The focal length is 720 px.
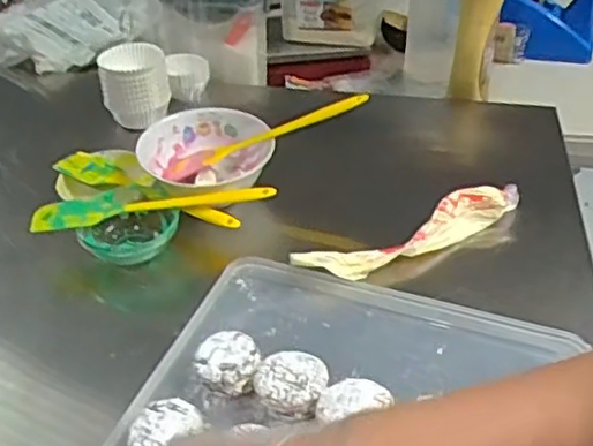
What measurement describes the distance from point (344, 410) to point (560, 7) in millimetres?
778

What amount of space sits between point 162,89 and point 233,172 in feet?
0.489

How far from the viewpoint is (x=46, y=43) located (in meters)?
0.924

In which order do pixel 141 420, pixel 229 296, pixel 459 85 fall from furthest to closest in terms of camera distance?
1. pixel 459 85
2. pixel 229 296
3. pixel 141 420

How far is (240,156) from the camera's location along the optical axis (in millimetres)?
736

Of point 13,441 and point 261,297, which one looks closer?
point 13,441

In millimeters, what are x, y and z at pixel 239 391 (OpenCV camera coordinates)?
(-40, 118, 502)

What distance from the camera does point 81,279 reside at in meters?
0.637

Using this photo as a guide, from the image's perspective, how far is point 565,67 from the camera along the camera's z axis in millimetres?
1011

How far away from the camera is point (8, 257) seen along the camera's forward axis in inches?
25.50

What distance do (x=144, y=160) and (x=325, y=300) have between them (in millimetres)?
238

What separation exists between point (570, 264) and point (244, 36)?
484 mm

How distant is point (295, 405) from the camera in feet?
1.579

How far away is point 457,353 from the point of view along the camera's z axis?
541 mm

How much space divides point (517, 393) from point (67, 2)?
2.968 ft

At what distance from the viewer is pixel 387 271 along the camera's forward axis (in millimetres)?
632

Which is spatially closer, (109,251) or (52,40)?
(109,251)

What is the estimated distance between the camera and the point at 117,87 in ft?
2.522

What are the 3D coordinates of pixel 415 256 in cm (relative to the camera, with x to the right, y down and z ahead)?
(10.4, 2.9, 62.3)

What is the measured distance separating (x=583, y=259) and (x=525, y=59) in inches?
18.04

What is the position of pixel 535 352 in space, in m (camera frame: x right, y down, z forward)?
(0.180, 0.097, 0.541)

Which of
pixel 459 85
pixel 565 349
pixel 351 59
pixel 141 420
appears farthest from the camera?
pixel 351 59

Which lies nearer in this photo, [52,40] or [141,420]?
[141,420]
